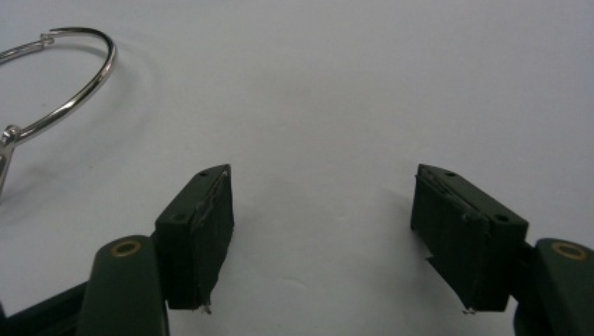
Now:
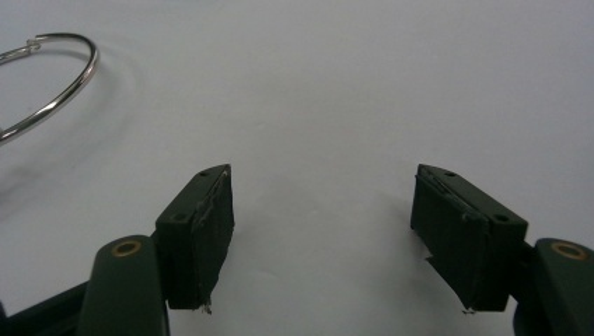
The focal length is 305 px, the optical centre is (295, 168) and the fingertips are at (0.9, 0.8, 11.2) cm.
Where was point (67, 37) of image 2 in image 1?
[83, 31]
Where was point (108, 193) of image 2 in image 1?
[125, 195]
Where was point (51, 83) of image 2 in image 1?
[66, 79]
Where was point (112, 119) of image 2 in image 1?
[130, 118]
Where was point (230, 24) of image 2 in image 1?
[245, 21]
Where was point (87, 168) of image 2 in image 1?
[104, 169]
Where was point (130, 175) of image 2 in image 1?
[148, 176]
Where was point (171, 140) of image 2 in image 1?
[189, 140]
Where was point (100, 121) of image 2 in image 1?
[117, 120]
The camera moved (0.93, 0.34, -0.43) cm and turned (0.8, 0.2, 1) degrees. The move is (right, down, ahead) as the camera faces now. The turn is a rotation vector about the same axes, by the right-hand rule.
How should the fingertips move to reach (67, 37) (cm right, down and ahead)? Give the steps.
Same point in image 1: (83, 31)
Lens distortion: small
With the camera's turn undone = (83, 31) rotated by (-0.8, -0.2, -1) degrees = (80, 39)
Shift in x = 80 − 67 = 13 px
Pixels from centre = 80 − 295 = -215 px
Depth = (focal length × move right − pixels from centre × move ahead) ÷ shift = (305 × 0.93 − (-215) × (-0.43)) ÷ 13 = (283.65 − 92.45) ÷ 13 = 191.2 ÷ 13 = 14.7 cm
Right of the camera ≈ -11.1 cm
Down from the camera ≈ -6.5 cm
From the fingertips = (right, down, depth) − fingertips = (-11.1, -6.5, 14.7) − (0.9, 0.8, 11.2) = (-12.0, -7.3, 3.5) cm
Between the fingers? no
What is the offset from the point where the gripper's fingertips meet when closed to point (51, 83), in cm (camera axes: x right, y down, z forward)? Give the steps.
Same point in image 1: (66, 79)
Lens distortion: small
With the camera's turn undone = (66, 79) rotated by (-0.8, -0.2, -1) degrees = (64, 87)
Shift in x = 64 − 51 = 13 px
Pixels from centre = 64 − 295 = -231 px
Depth = (focal length × move right − pixels from centre × move ahead) ÷ shift = (305 × 0.93 − (-231) × (-0.43)) ÷ 13 = (283.65 − 99.33) ÷ 13 = 184.32 ÷ 13 = 14.2 cm
Right of the camera = (x − centre x) × depth ÷ focal length = (51 − 295) × 14.2 ÷ 305 = -11.4 cm
Down from the camera = (y − centre y) × depth ÷ focal length = (83 − 168) × 14.2 ÷ 305 = -4.0 cm
From the fingertips = (right, down, depth) − fingertips = (-11.4, -4.0, 14.2) − (0.9, 0.8, 11.2) = (-12.3, -4.8, 3.0) cm
Between the fingers? no
